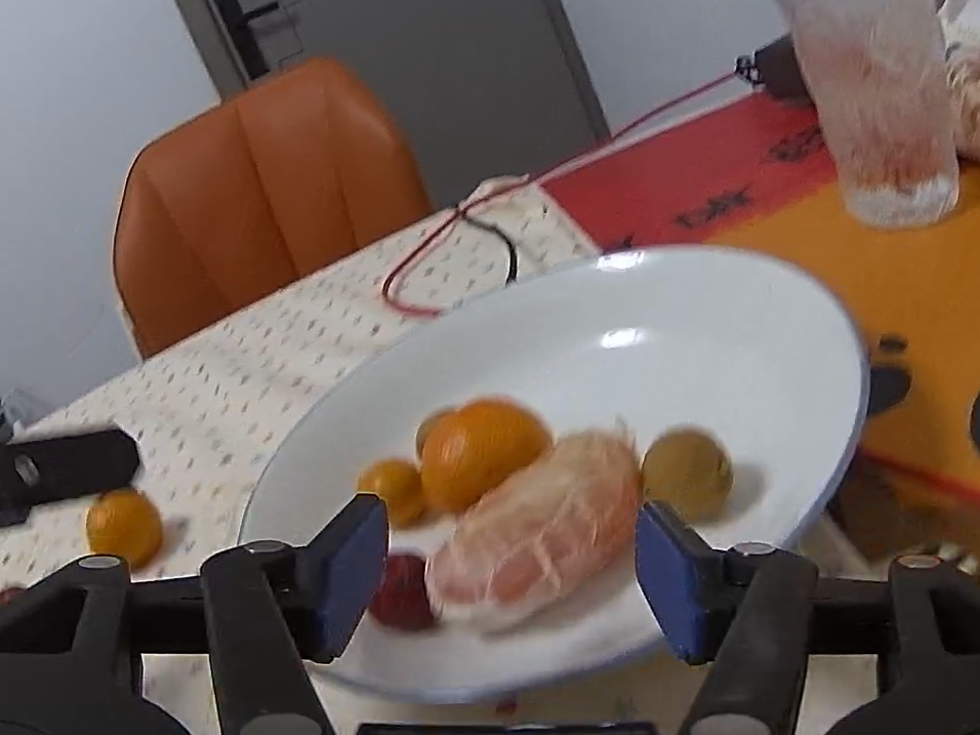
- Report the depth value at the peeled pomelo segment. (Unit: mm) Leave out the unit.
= 206
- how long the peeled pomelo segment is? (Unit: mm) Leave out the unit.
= 73
